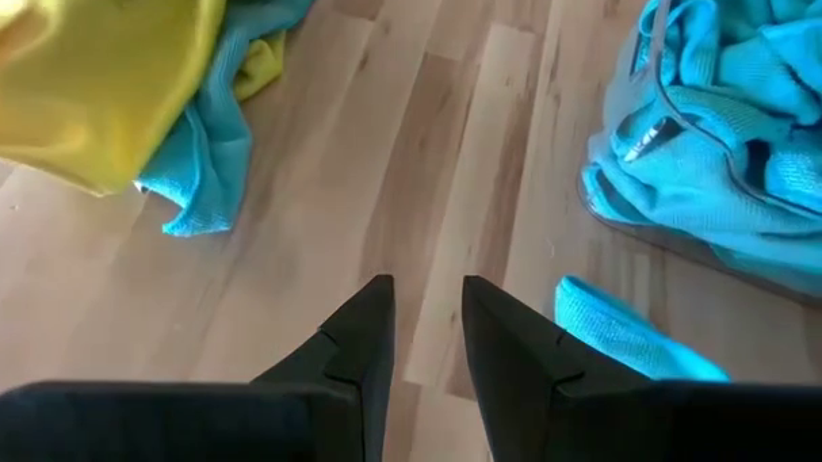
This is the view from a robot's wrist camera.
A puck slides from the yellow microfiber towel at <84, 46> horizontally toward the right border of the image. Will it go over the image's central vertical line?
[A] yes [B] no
[A]
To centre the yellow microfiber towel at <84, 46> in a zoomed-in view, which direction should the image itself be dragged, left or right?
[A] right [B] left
[A]
